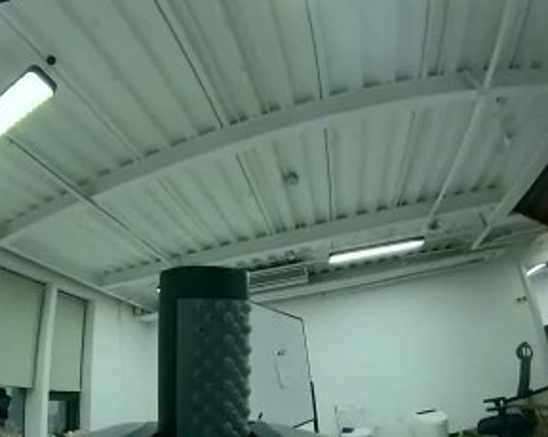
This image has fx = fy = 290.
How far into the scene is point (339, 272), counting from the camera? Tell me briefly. Point (339, 272) sits about 4.68 meters away.
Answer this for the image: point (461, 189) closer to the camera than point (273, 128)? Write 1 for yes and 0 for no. 0
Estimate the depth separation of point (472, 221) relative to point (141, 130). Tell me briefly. My estimate is 1.93 meters.
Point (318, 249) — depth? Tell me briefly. Point (318, 249) sits about 4.19 meters away.
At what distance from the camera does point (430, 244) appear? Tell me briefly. 4.39 meters from the camera.
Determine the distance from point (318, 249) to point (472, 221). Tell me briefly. My estimate is 2.27 meters.
